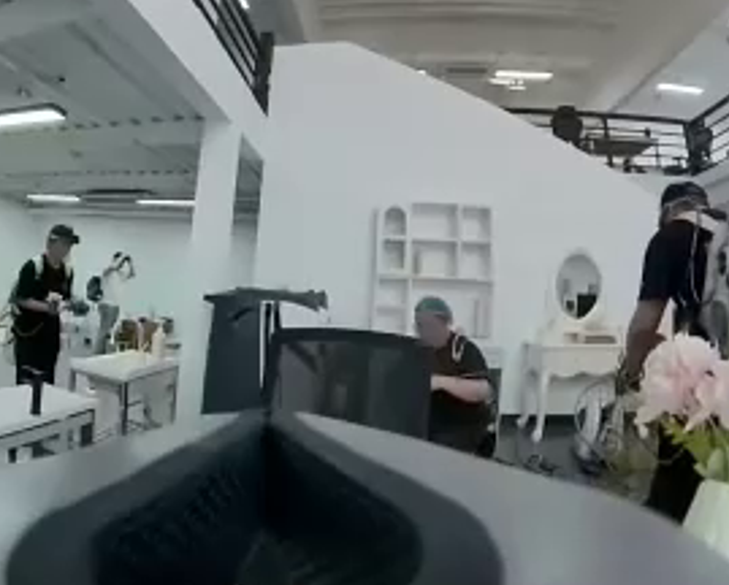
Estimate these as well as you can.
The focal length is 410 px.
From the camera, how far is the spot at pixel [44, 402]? I'd estimate 151 centimeters.
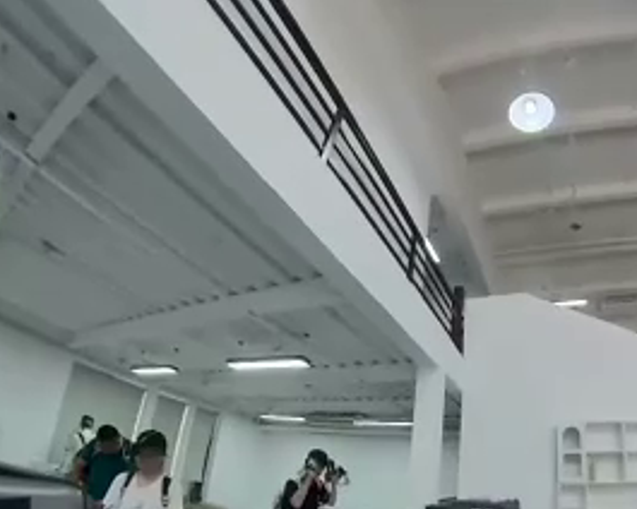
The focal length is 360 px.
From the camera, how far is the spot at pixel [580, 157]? I'd estimate 540 centimeters.
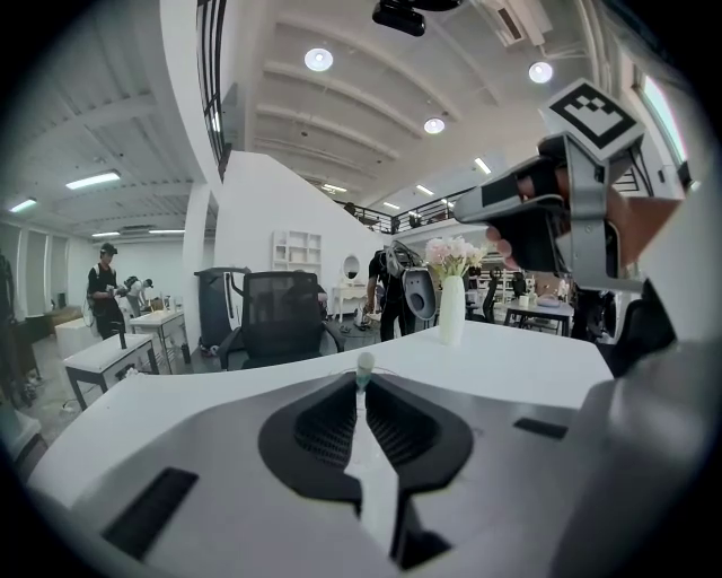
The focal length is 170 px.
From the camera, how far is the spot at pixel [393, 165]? I'd estimate 704 centimeters.
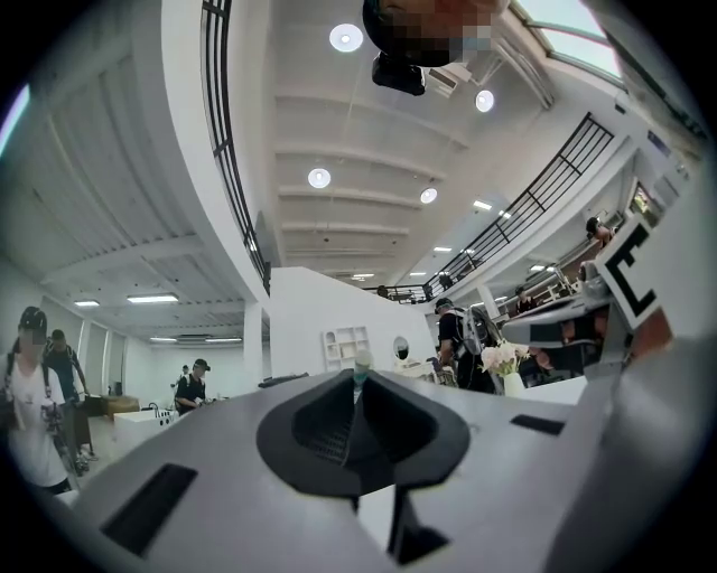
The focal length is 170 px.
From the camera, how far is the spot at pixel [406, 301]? I'd estimate 757 centimeters.
